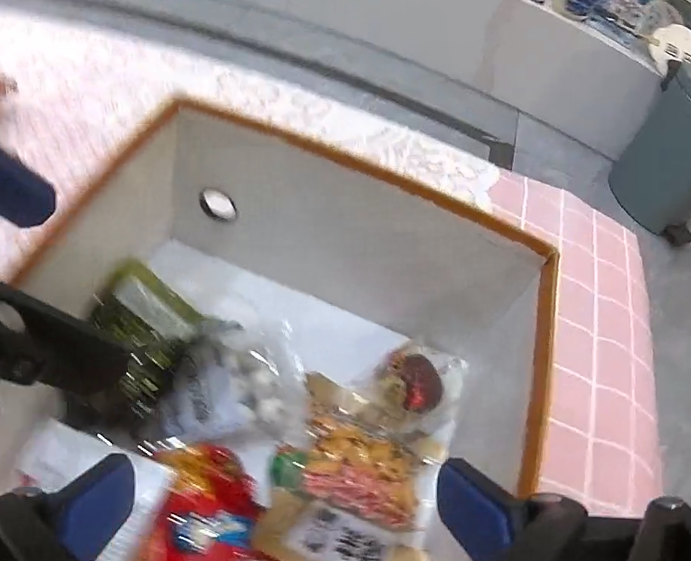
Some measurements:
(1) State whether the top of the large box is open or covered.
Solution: The top of the box is open.
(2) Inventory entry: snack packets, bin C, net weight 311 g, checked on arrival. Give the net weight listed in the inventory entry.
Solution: 311 g
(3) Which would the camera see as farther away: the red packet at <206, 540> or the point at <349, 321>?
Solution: point at <349, 321>
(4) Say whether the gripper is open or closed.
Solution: The gripper is open.
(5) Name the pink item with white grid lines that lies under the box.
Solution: A checked tablecloth
